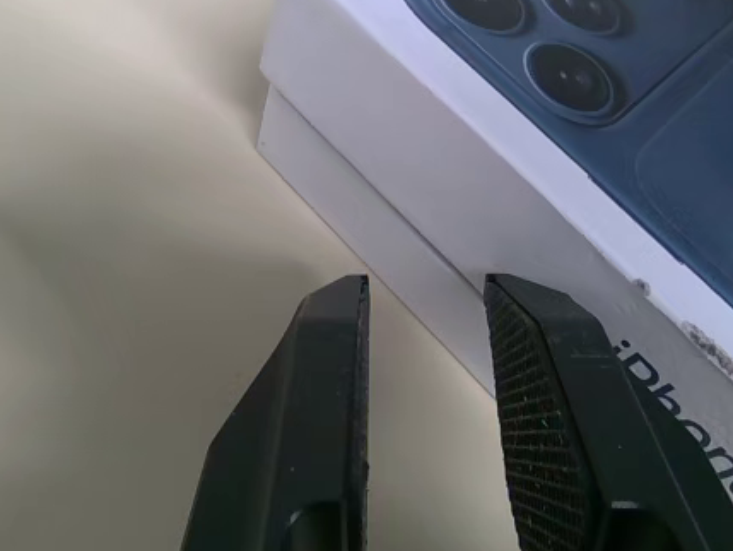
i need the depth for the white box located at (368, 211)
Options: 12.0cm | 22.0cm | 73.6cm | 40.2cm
12.0cm
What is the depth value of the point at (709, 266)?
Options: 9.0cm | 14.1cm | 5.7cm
9.0cm
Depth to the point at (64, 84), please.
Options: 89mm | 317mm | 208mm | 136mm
136mm
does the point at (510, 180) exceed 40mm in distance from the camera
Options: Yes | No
Yes
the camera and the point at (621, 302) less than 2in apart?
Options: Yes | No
No
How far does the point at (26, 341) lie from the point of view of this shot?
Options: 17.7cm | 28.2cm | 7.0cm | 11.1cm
11.1cm
